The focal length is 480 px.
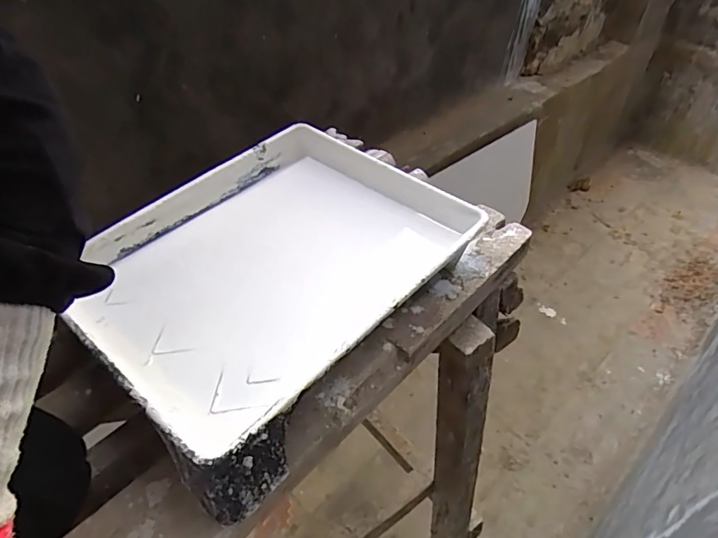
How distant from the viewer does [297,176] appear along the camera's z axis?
0.619 metres

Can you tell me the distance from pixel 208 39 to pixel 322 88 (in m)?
0.324

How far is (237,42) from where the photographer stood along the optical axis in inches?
39.01

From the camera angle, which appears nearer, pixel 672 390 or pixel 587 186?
pixel 672 390

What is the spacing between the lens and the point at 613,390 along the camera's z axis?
1.624m

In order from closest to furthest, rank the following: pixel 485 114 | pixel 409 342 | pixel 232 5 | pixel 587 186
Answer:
pixel 409 342 → pixel 232 5 → pixel 485 114 → pixel 587 186

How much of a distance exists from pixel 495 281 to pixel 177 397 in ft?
1.161

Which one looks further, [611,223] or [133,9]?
[611,223]

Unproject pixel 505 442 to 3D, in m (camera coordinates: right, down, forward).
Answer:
(0.453, 0.539, 1.497)

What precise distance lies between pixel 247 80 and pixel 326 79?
0.233m

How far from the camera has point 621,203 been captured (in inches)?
90.68

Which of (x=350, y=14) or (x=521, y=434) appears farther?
(x=521, y=434)

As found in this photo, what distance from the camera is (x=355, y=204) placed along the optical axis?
58.6 centimetres

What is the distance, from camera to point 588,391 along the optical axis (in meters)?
1.614

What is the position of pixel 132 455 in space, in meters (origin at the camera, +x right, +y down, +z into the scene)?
(-0.204, 0.169, 0.436)

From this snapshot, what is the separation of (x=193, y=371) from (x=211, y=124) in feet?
2.431

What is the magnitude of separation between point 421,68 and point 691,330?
53.66 inches

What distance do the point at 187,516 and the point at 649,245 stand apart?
223.8 cm

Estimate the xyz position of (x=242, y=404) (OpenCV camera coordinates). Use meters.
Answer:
(-0.093, 0.109, 0.386)

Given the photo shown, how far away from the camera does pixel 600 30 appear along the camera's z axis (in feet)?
7.234

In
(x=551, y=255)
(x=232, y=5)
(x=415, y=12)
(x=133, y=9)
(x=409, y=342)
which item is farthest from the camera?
(x=551, y=255)

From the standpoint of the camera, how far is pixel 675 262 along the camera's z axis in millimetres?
2016

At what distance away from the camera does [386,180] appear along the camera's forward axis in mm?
562
